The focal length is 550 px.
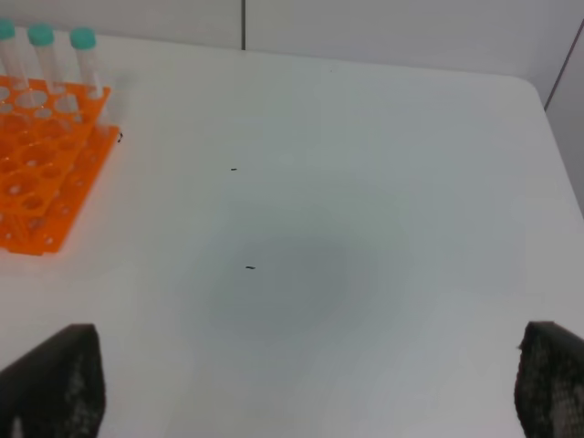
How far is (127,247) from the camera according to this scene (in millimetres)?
477

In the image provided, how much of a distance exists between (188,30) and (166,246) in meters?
0.320

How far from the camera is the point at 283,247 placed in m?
0.488

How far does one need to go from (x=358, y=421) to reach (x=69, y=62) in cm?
50.8

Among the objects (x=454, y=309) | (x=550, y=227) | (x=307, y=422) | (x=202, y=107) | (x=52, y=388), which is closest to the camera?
(x=52, y=388)

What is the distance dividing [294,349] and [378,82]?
36.7cm

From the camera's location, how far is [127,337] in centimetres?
42.1

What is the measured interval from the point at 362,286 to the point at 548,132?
0.311 metres

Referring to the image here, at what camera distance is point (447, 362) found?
1.395 ft

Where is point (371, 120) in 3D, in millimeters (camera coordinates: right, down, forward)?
(86, -109, 614)

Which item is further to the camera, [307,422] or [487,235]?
[487,235]

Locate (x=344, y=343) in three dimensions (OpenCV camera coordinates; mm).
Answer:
(39, 95, 430)

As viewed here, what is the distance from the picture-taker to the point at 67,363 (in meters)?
0.100

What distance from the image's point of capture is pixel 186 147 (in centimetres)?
56.5

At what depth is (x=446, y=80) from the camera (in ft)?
2.211

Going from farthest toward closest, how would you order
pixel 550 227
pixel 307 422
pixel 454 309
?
pixel 550 227, pixel 454 309, pixel 307 422

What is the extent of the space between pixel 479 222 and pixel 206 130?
0.288m

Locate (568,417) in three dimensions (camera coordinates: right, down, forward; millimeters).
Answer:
(48, 35, 98)

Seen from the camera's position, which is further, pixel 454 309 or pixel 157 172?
pixel 157 172

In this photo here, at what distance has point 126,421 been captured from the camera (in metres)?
0.380

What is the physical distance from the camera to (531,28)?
2.089 ft

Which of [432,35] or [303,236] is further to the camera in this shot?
[432,35]

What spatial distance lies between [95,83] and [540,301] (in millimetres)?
434
